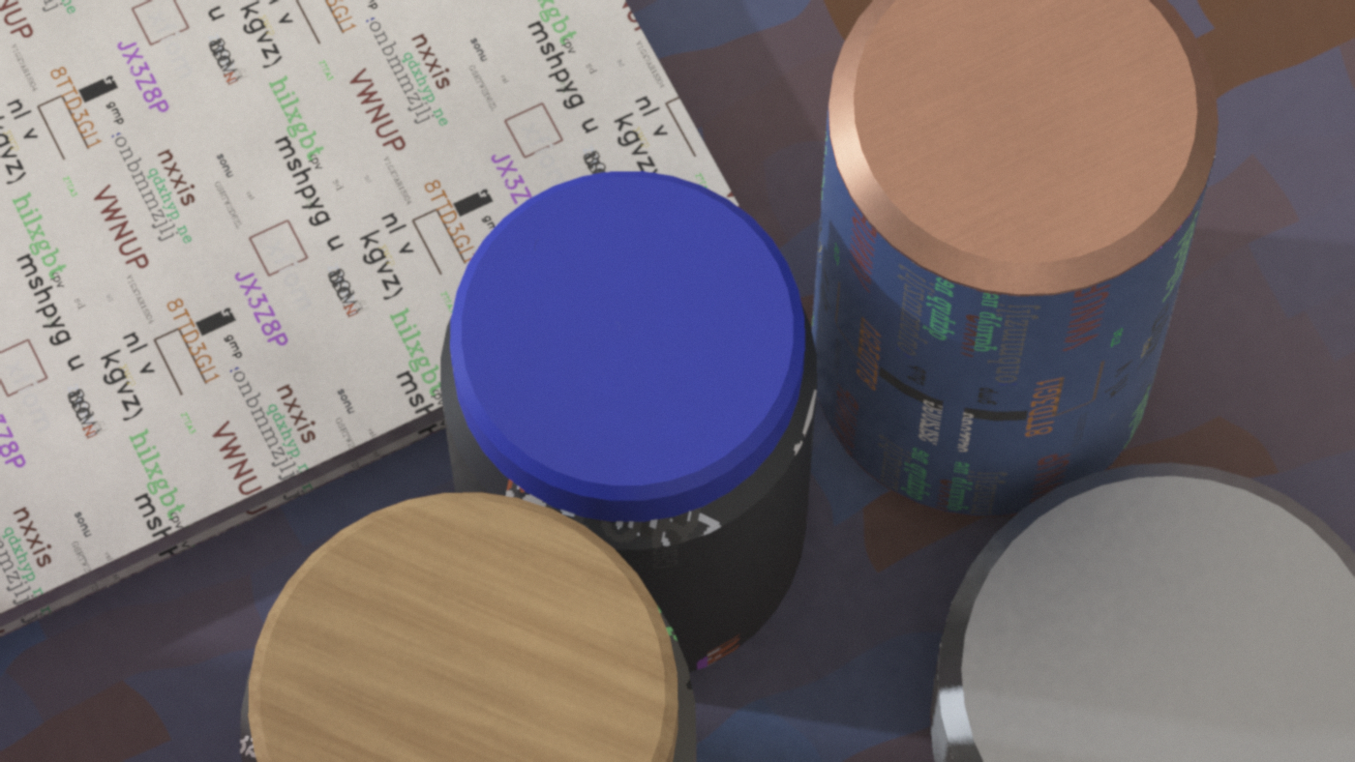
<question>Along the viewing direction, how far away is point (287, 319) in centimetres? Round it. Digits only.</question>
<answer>87</answer>
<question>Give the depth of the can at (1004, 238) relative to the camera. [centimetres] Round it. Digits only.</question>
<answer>75</answer>
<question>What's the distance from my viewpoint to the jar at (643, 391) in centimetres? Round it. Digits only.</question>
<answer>76</answer>
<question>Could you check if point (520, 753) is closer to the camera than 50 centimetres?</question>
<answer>No.</answer>
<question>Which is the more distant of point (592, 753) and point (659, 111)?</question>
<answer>point (659, 111)</answer>
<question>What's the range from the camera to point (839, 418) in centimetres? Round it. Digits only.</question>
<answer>85</answer>
